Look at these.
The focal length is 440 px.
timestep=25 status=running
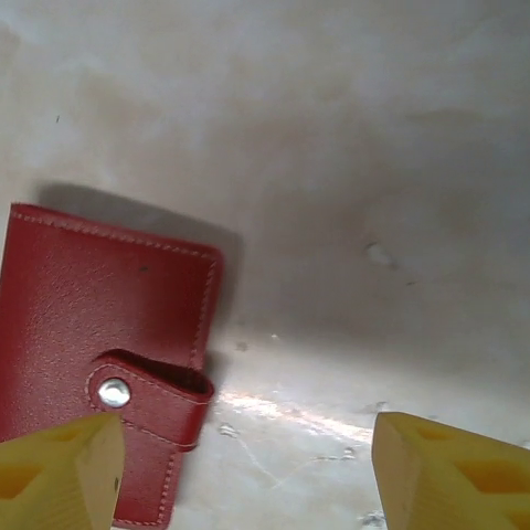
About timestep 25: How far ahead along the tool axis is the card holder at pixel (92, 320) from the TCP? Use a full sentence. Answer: The approach depth from the fingertips to the card holder at pixel (92, 320) is about 5.1 cm.
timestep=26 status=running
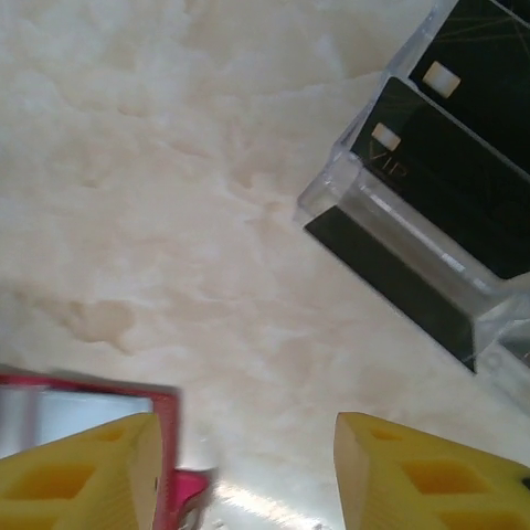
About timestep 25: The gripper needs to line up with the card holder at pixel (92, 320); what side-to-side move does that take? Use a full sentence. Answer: In the left-right direction, the card holder at pixel (92, 320) is displaced from the claw by 5.0 cm to the left.
